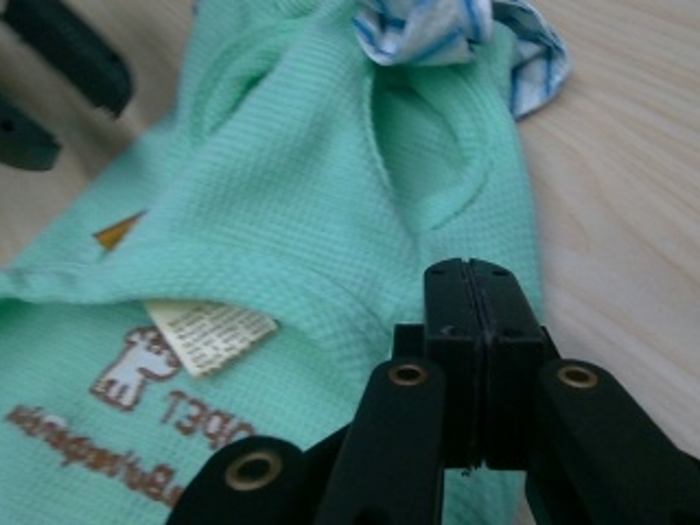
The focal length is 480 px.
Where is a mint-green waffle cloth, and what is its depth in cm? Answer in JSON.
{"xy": [327, 173], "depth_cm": 14.2}
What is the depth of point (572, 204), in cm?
15.2
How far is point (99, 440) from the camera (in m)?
0.13
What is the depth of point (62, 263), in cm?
15.1
